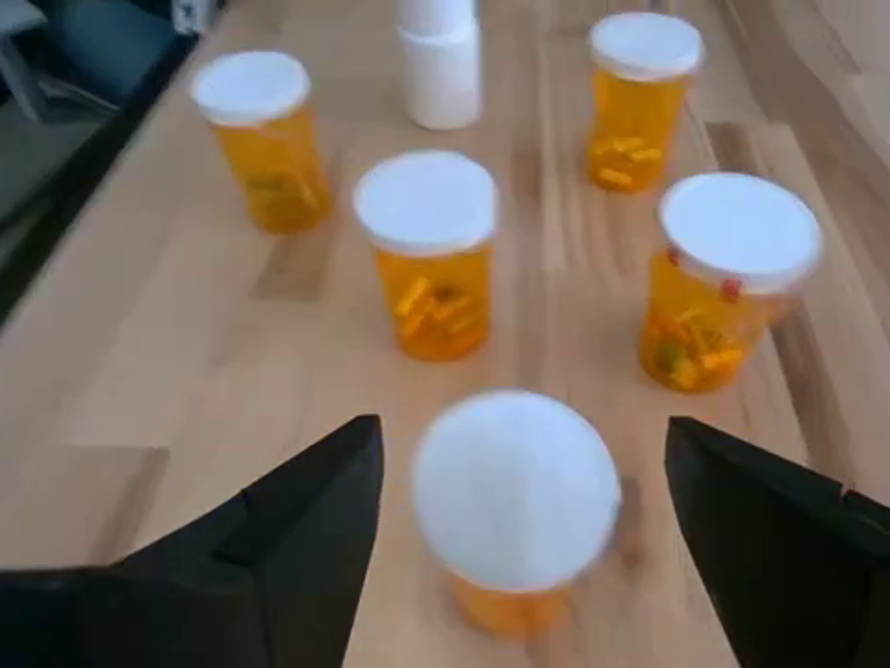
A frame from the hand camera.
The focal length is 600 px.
### If the pill bottle at (735, 260) were moved halfway toward the white cap at (516, 492), would it then be left of the white cap at (516, 492) in the camera's view?
no

### Suppose the picture is reflected across a vertical line. Would the pill bottle at (735, 260) then sit to the left or right of the white cap at (516, 492)?
left

